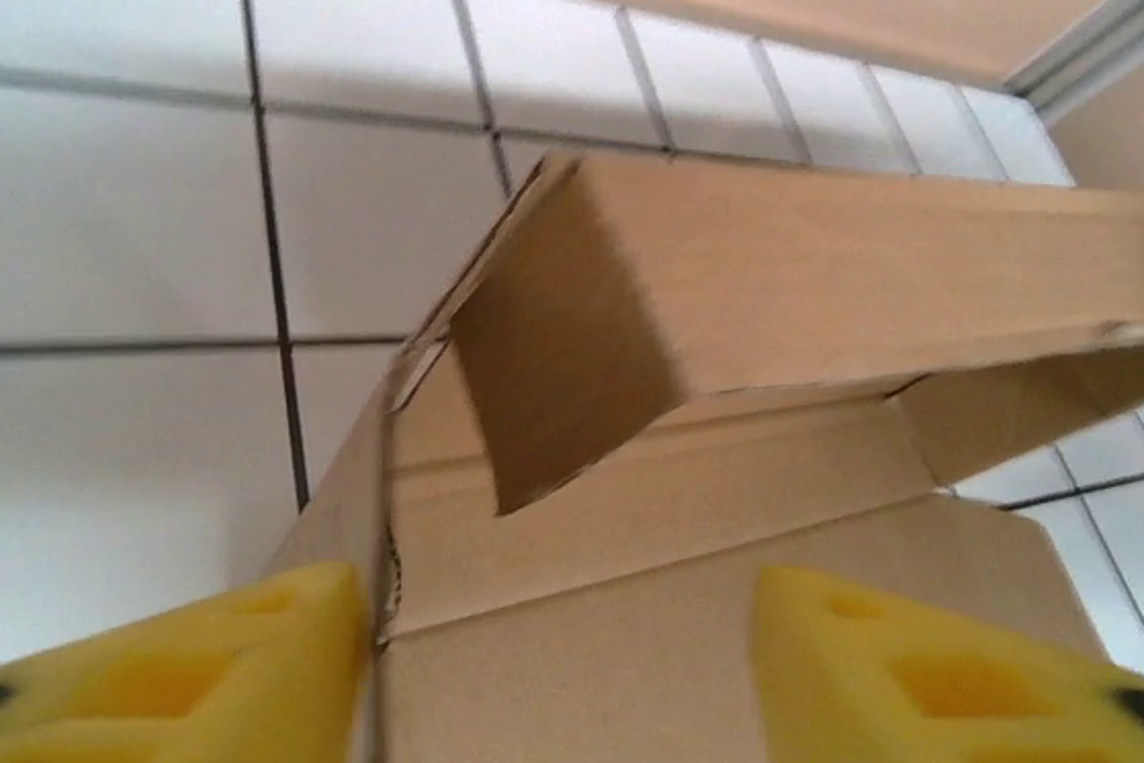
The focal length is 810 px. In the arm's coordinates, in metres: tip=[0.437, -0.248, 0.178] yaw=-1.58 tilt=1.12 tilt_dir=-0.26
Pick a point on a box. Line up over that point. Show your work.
Box: at (709, 371)
Going straight down, the gripper lands at: (274, 740)
Error right in the image ≈ 0.029 m
Error up in the image ≈ 0.039 m
Image right, in the arm's axes = (cos(yaw), sin(yaw)) = (cos(-1.58), sin(-1.58)) = (-0.009, -1.000)
Image up, in the arm's axes = (-sin(yaw), cos(yaw)) = (1.000, -0.009)
Move = error right · image right + error up · image up = 0.029 · (-0.009, -1.000) + 0.039 · (1.000, -0.009) = (0.039, -0.029) m
Target = tip + move = (0.437, -0.248) + (0.039, -0.029) = (0.476, -0.277) m
Distance to move = √(0.039² + (-0.029)²) = 0.049 m
Lined up before the move (within 0.02 m)? 0.049 ≥ 0.02, so no
